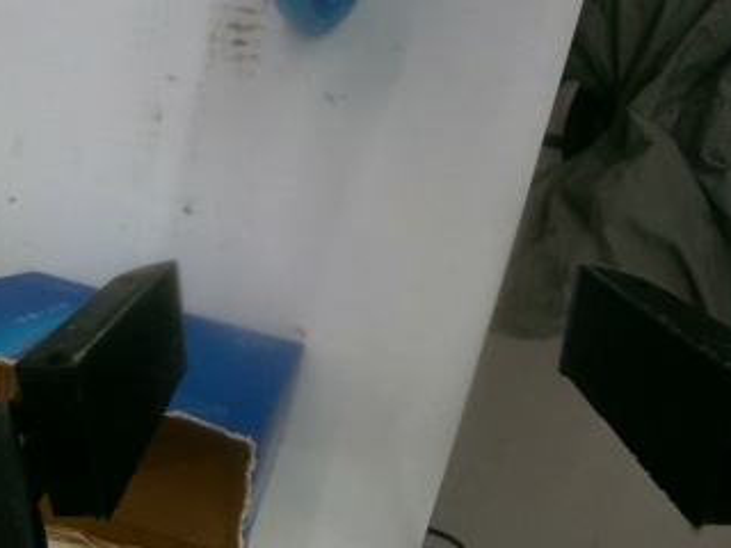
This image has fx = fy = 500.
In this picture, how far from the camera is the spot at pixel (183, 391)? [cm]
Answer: 27.7 cm.
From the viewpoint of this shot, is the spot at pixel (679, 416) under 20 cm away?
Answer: Yes.
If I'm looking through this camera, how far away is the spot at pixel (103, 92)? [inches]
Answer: 14.8 in.
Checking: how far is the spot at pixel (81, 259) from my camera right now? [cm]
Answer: 39.9 cm.
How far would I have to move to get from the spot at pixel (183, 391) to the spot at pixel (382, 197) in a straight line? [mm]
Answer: 203 mm.
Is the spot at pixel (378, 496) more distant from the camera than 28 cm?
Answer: Yes.
